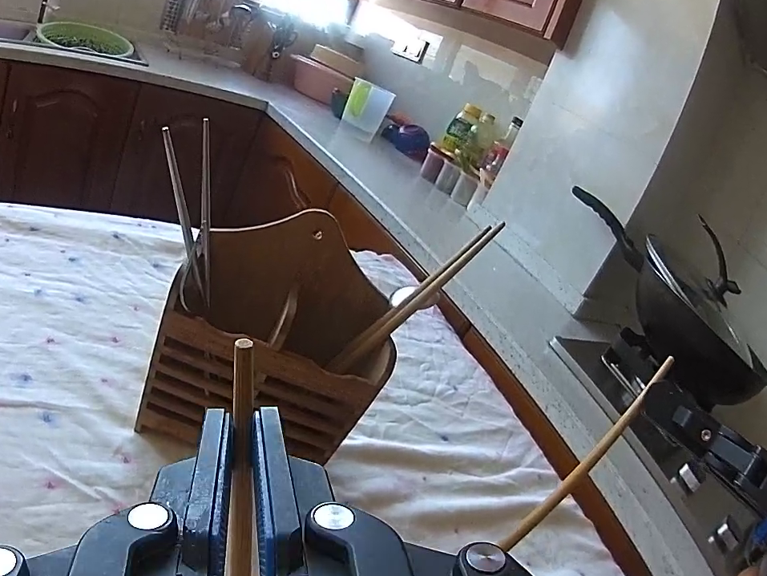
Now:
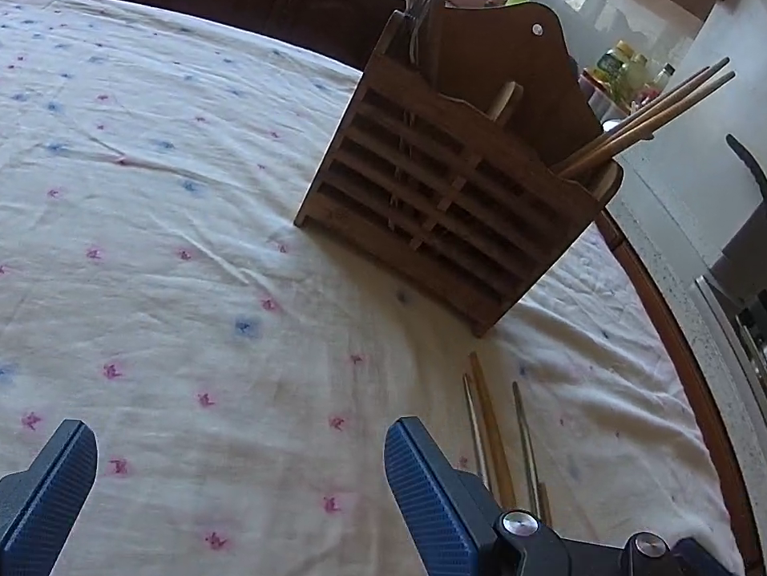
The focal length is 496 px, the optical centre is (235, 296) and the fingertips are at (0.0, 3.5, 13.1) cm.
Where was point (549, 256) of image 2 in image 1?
[343, 428]
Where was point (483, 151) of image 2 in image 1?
[266, 370]
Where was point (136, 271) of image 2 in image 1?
[18, 506]
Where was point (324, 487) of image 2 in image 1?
out of view
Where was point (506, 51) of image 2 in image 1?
[289, 260]
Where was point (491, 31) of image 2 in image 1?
[275, 246]
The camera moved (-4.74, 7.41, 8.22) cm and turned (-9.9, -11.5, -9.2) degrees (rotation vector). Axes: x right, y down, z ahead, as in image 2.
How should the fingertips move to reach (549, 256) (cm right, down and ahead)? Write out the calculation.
Match in image 1: (343, 428)
Lens distortion: too large to triangulate
Depth: about 23.4 cm
Right of the camera: about 17.4 cm
Down from the camera: about -2.2 cm
Offset = (right, down, depth) - fingertips = (17.4, -2.2, 23.4) - (0.0, 3.5, 13.1) = (17.4, -5.7, 10.3) cm
Between the fingers? no
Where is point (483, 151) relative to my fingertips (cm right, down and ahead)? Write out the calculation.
Match in image 1: (266, 370)
Lens distortion: too large to triangulate
Depth: about 22.0 cm
Right of the camera: about 12.5 cm
Down from the camera: about -7.3 cm
Offset = (right, down, depth) - fingertips = (12.5, -7.3, 22.0) - (0.0, 3.5, 13.1) = (12.5, -10.8, 8.9) cm
Between the fingers? no
